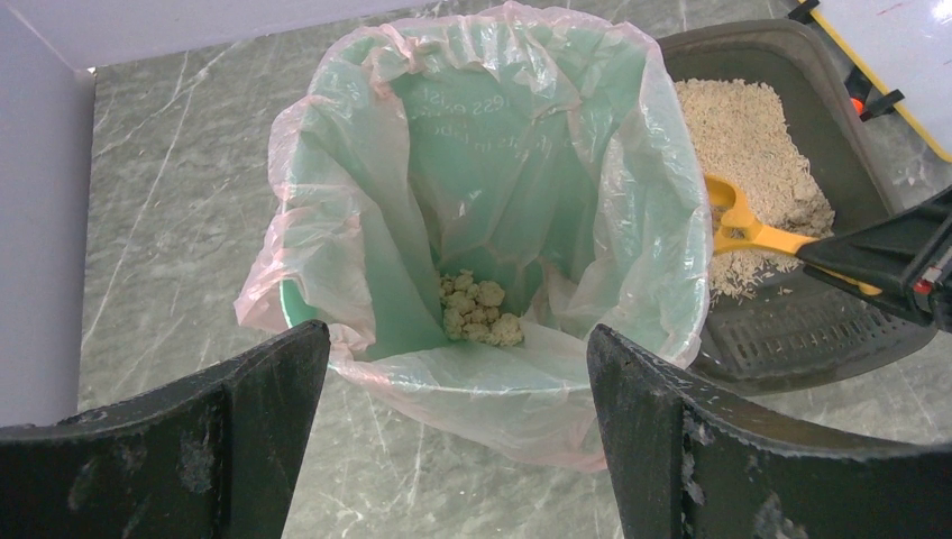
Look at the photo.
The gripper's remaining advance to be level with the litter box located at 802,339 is 15 centimetres.
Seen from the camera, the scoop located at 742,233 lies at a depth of 43 centimetres.
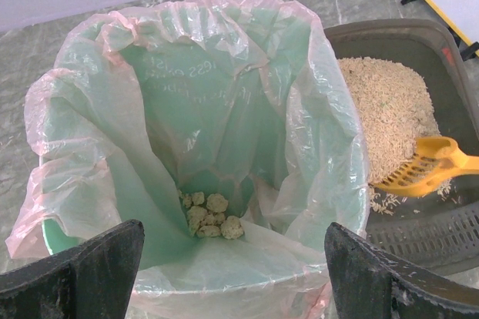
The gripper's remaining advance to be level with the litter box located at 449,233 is 13 centimetres.
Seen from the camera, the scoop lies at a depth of 40 centimetres.
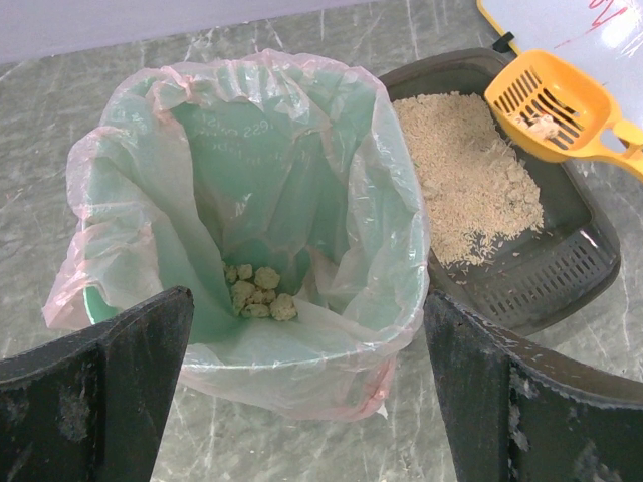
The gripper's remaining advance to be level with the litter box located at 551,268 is 21 centimetres.
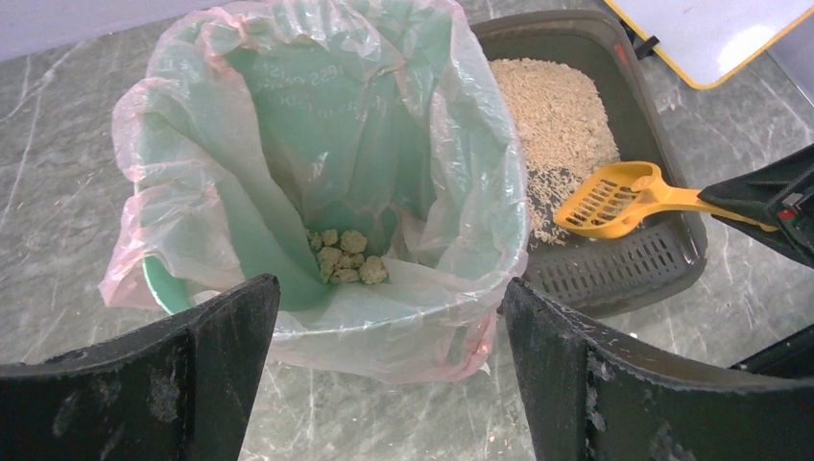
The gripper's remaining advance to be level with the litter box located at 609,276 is 15 centimetres.
